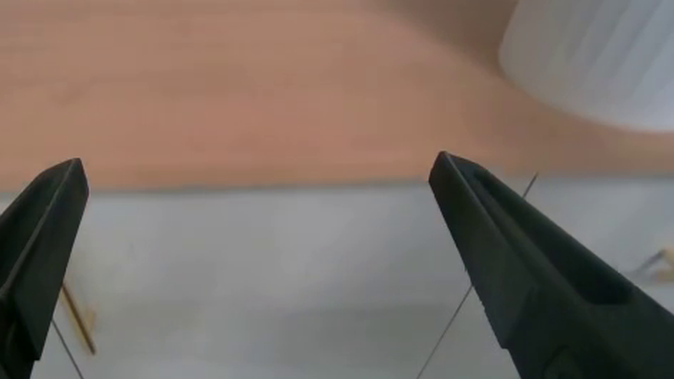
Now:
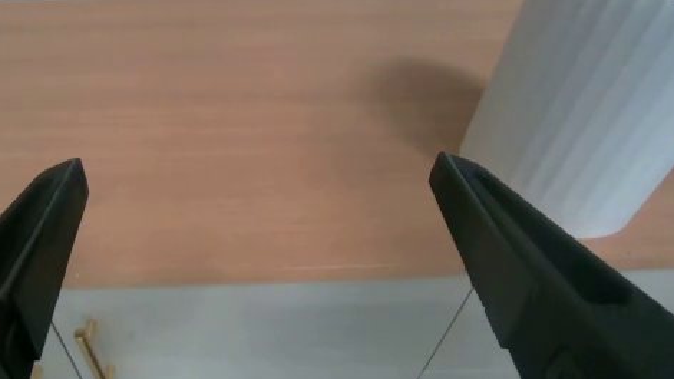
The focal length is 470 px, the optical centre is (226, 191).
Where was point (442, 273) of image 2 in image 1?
[495, 166]
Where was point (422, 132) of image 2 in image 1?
[454, 36]
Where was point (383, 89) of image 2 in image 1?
[406, 0]
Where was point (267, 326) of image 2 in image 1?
[275, 254]
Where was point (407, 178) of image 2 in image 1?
[442, 77]
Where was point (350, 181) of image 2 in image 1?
[374, 80]
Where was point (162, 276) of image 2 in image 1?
[146, 172]
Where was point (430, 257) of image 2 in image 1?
[479, 151]
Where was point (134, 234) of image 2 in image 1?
[113, 132]
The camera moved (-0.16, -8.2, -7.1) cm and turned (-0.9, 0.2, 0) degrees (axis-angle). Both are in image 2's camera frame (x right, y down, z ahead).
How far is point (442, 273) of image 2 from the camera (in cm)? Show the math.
In image 1: (495, 166)
Lens distortion: small
With the camera's turn undone = (495, 166) rotated by (0.9, -0.2, 0) degrees = (493, 159)
Parallax in y = 159 - 273 = -114 px
Pixels from centre = 159 - 191 = -32 px
Depth = (focal length × move down - pixels from centre × move ahead) / parallax = (470 × (-8.2) - (-32) × (-7.1)) / (-114) = (-3854 - 227.2) / (-114) = -4081.2 / (-114) = 35.8 cm
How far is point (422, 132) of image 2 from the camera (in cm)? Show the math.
In image 1: (454, 36)
Lens distortion: small
With the camera's turn undone = (454, 36) rotated by (0.9, -0.2, 0) degrees = (453, 28)
Parallax in y = 28 - 132 = -104 px
Pixels from centre = 28 - 191 = -163 px
Depth = (focal length × move down - pixels from centre × move ahead) / parallax = (470 × (-8.2) - (-163) × (-7.1)) / (-104) = (-3854 - 1157.3) / (-104) = -5011.3 / (-104) = 48.2 cm
